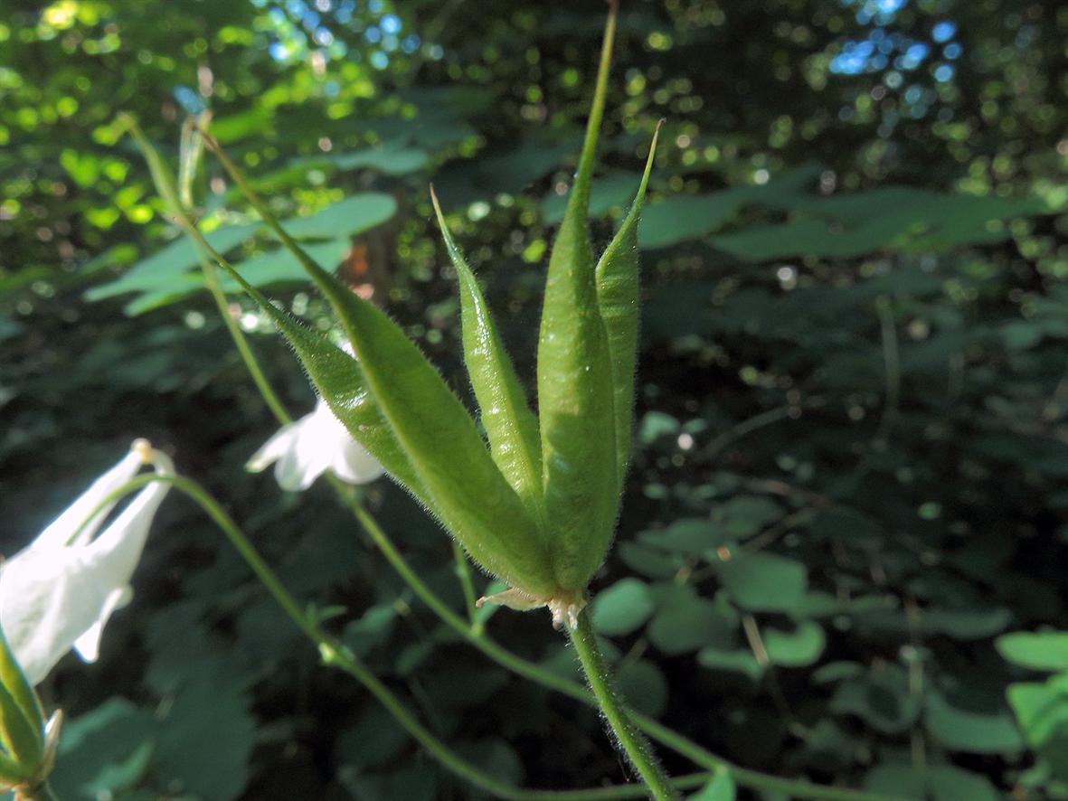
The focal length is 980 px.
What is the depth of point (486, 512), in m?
0.06
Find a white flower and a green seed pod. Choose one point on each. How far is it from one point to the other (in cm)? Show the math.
White flower: pixel (315, 452), depth ≈ 11.6 cm
Green seed pod: pixel (576, 381), depth ≈ 6.3 cm
Gap in the image plane ≈ 2.9 cm
Depth gap = 11.6 − 6.3 = 5.3 cm
Distance = √(gap in the image plane² + depth gap²) = √(2.9² + 5.3²) = 6.0 cm
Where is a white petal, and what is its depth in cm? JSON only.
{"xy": [122, 541], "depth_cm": 10.0}
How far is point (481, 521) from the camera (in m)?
0.06
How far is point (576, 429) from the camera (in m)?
0.06
